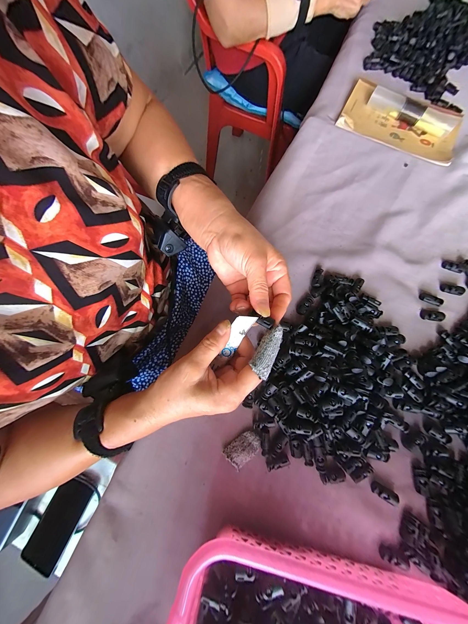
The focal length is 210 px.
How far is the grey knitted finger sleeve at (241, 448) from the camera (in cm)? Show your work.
Opposite edges: (228, 461), (257, 434)
Real size ≈ 4.8 cm
Apparent size = √((257 − 228)² + (461 − 434)²) = 40 px
Depth = focal length × real size ÷ apparent size = 210 × 4.8 ÷ 40 = 25.2 cm
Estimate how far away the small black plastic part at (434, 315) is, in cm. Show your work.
Opposite edges: (419, 313), (445, 317)
Real size ≈ 3.7 cm
Apparent size = √((445 − 419)² + (317 − 313)²) = 26 px
Depth = focal length × real size ÷ apparent size = 210 × 3.7 ÷ 26 = 29.9 cm
